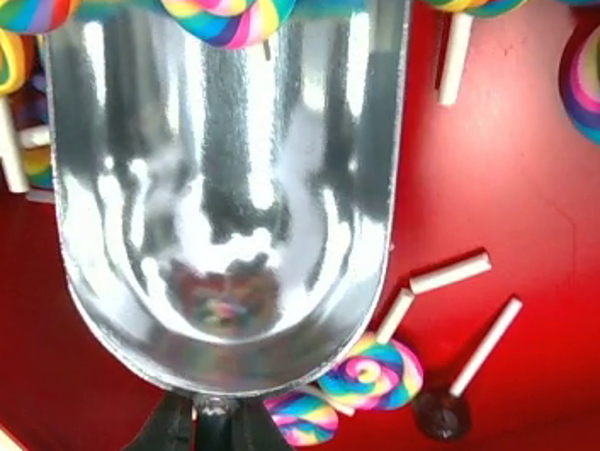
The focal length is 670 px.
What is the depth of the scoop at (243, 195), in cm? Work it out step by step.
Physical size ≈ 5.7 cm
Endpoints: (56, 180), (392, 207)
Size in the image = √((392 − 56)² + (207 − 180)²) = 337 px
Distance from the camera = focal length × physical size ÷ size in the image = 670 × 5.7 ÷ 337 = 11.3 cm
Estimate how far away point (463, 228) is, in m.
0.132
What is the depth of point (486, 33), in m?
0.111
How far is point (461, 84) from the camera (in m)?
0.117
